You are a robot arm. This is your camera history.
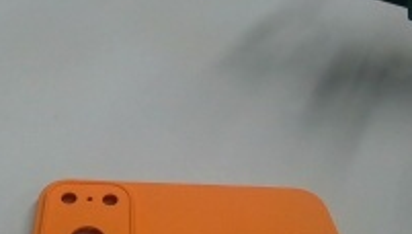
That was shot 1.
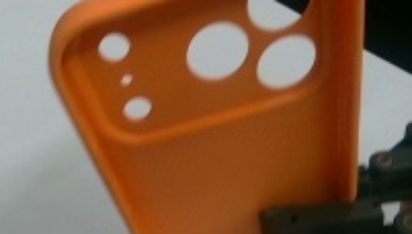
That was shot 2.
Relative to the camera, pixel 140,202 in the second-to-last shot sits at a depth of 21.9 cm.
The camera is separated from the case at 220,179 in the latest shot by 14.1 cm.
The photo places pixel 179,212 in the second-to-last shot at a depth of 22.0 cm.
